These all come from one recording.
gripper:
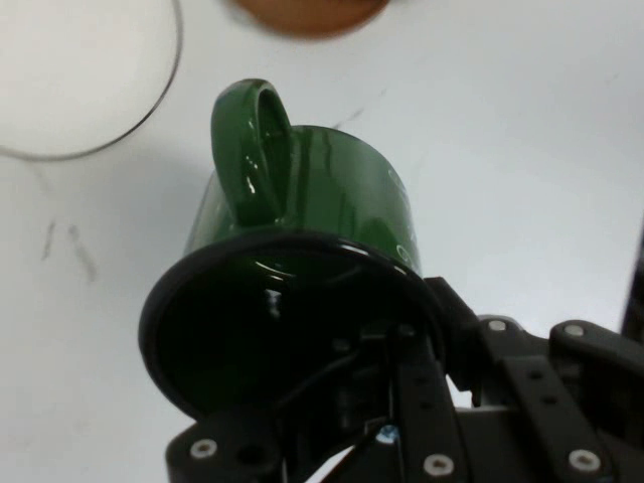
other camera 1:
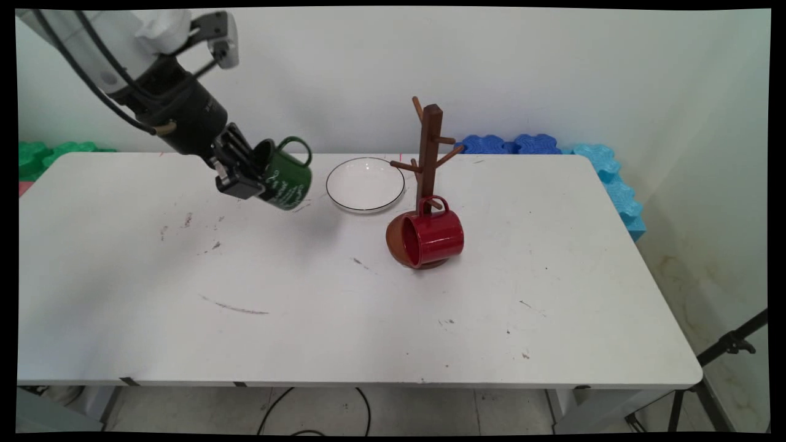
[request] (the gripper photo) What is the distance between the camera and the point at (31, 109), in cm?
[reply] 44.3 cm
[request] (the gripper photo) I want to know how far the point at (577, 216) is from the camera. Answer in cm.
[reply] 45.0 cm
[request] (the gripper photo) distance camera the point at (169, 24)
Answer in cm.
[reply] 44.5 cm
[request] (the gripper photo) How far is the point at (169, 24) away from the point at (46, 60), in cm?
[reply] 9.3 cm
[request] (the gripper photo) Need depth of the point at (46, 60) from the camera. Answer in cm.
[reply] 44.6 cm
